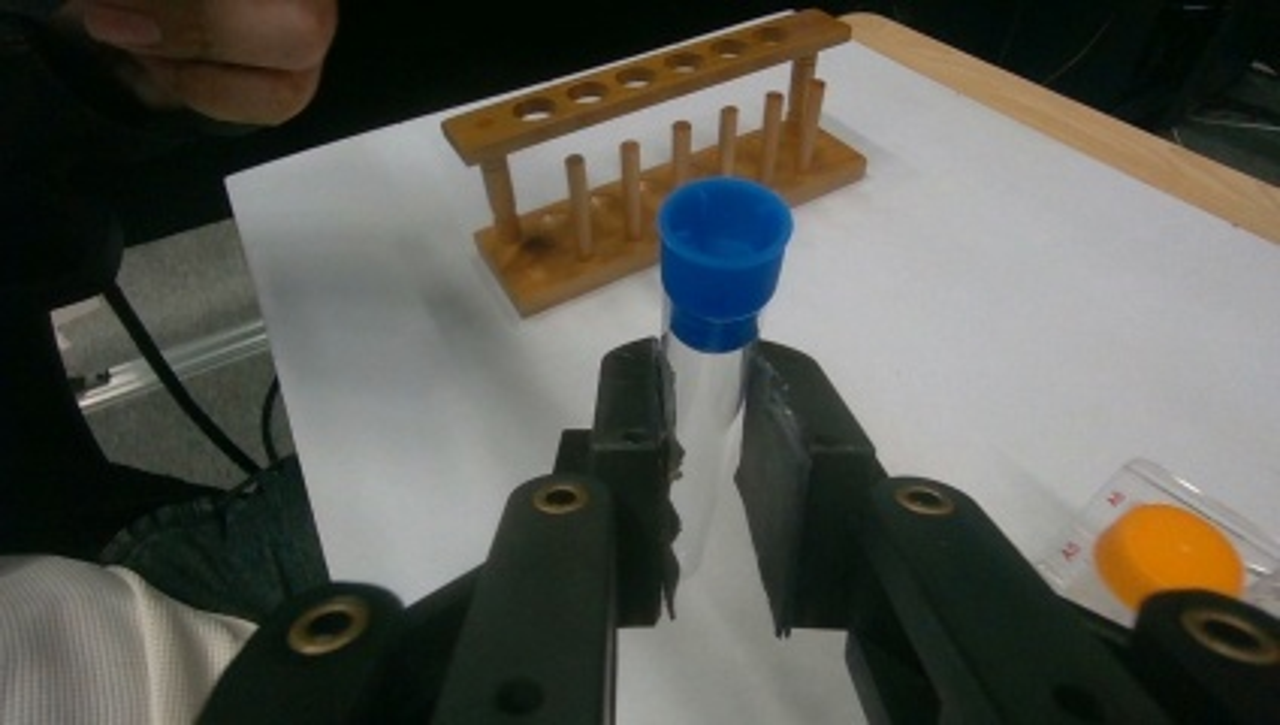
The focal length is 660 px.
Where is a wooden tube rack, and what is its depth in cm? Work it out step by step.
Location: (563, 249)
Edges: (492, 215), (819, 106)
Apparent size = sqrt((819 - 492)**2 + (215 - 106)**2) = 345 px
Physical size ~ 19.9 cm
Distance = focal length * physical size / apparent size = 660 * 19.9 / 345 = 38.1 cm
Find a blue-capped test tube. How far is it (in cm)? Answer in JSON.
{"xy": [723, 215], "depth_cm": 7.2}
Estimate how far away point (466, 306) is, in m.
0.36
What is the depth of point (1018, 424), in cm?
28.9
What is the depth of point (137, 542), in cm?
33.5
